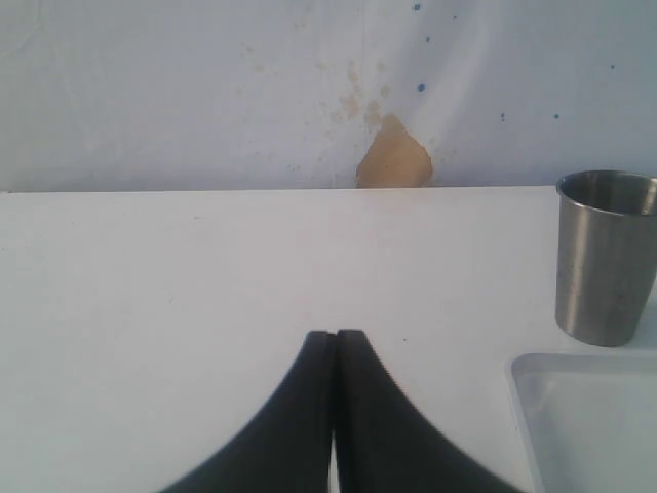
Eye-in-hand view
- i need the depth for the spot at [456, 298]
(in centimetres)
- 48.2cm
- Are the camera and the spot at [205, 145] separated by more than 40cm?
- yes
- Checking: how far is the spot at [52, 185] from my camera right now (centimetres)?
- 79.4cm
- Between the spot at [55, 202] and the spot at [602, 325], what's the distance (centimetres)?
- 70.2cm
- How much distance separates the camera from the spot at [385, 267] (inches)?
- 21.2in
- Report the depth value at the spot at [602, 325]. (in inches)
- 15.9in
